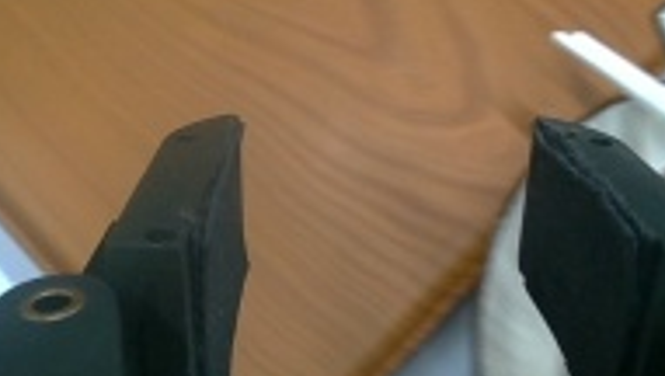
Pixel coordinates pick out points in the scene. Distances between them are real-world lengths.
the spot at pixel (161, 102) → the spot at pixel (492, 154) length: 4 in
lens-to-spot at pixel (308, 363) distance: 8 in
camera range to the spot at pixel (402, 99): 10 in
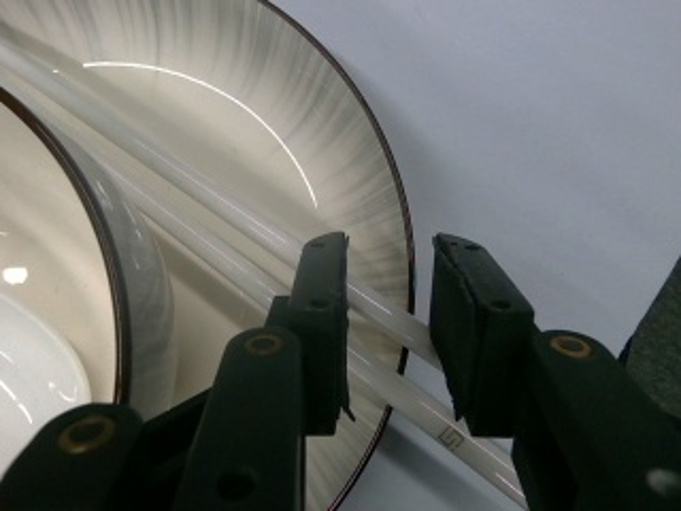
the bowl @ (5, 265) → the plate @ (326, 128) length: 4 in
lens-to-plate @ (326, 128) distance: 5 in
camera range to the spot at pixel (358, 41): 6 in
